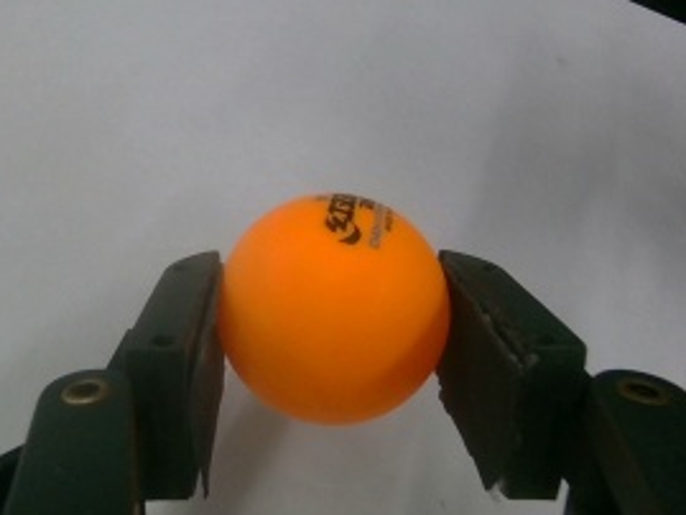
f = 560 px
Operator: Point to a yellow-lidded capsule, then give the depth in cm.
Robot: not in frame
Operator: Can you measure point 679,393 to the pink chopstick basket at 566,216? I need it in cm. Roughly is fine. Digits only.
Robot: not found
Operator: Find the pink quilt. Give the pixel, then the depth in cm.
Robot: pink quilt not visible
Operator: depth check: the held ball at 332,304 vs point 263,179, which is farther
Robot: point 263,179
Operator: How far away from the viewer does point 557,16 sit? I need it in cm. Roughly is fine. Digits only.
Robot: 29
